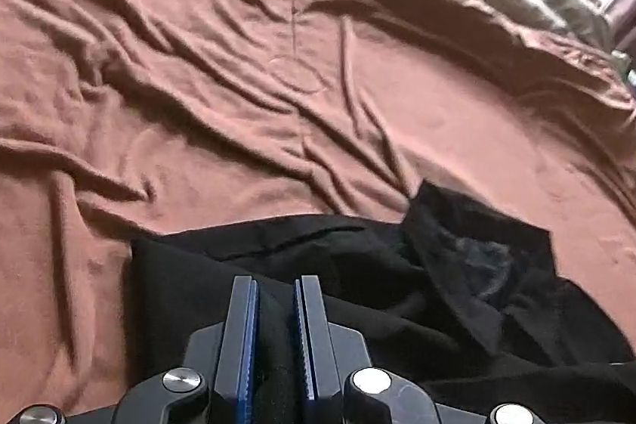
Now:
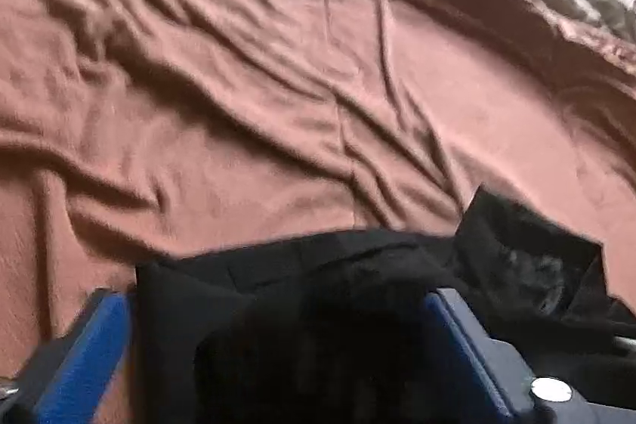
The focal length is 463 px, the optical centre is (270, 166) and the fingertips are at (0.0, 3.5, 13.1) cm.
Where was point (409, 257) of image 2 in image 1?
[354, 236]
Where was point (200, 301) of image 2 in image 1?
[180, 265]
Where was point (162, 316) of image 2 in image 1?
[150, 277]
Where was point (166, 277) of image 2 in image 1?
[153, 248]
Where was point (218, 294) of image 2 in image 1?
[195, 260]
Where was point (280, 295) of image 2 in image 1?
[246, 264]
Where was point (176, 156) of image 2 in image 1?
[161, 160]
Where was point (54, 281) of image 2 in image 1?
[67, 254]
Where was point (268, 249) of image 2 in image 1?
[234, 229]
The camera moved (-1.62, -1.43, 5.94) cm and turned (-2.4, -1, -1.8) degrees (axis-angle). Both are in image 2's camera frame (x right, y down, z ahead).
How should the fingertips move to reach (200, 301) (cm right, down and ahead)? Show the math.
Match in image 1: (180, 265)
Lens distortion: small
With the camera's turn undone = (180, 265) rotated by (2.4, 1, 1.8) degrees = (186, 242)
Shift in y = 242 - 301 = -59 px
Pixels from centre = 242 - 166 = 76 px
Depth = (focal length * move down - pixels from centre * move ahead) / shift = (463 * (-1.43) - 76 * 5.94) / (-59) = (-662.09 - 451.44) / (-59) = -1113.53 / (-59) = 18.9 cm
Right of the camera ≈ -2.9 cm
Down from the camera ≈ 5.7 cm
Offset = (right, down, depth) - fingertips = (-2.9, 5.7, 18.9) - (0.0, 3.5, 13.1) = (-2.9, 2.2, 5.8) cm
Is that point where the fingertips would close? no
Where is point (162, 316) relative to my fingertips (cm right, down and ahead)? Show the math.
Match in image 1: (150, 277)
Lens distortion: small
With the camera's turn undone = (150, 277) rotated by (2.4, 1, 1.8) degrees = (157, 253)
Shift in y = 253 - 316 = -63 px
Pixels from centre = 253 - 166 = 87 px
Depth = (focal length * move down - pixels from centre * move ahead) / shift = (463 * (-1.43) - 87 * 5.94) / (-63) = (-662.09 - 516.78) / (-63) = -1178.87 / (-63) = 18.7 cm
Right of the camera ≈ -4.6 cm
Down from the camera ≈ 6.4 cm
Offset = (right, down, depth) - fingertips = (-4.6, 6.4, 18.7) - (0.0, 3.5, 13.1) = (-4.6, 2.9, 5.6) cm
Is that point where the fingertips would close? no
